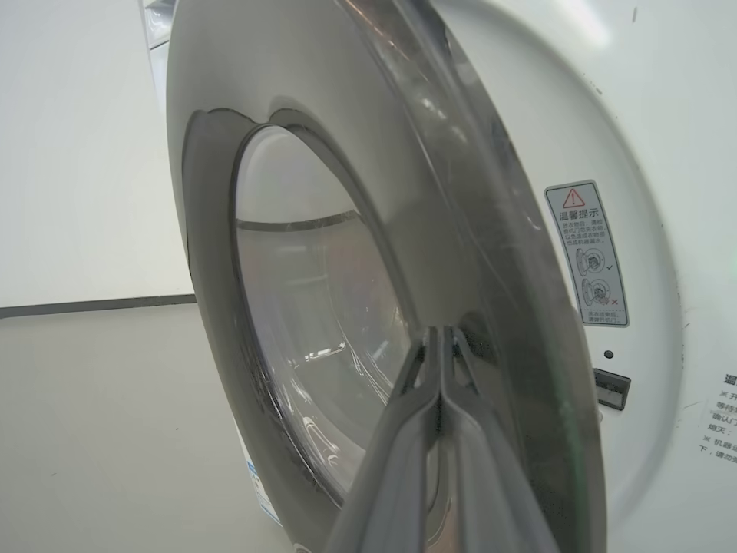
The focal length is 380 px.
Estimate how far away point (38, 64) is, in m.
1.120
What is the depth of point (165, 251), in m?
1.432
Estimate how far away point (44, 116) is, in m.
1.177
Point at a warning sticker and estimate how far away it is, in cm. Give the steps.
Position in the image: (587, 253)
Endpoints: (569, 184), (611, 326)
Apparent span = √((611 − 569)² + (326 − 184)²) = 148 px
True span ≈ 8.4 cm
Distance = focal length × true span ÷ apparent span = 380 × 8.4 ÷ 148 = 21.6 cm
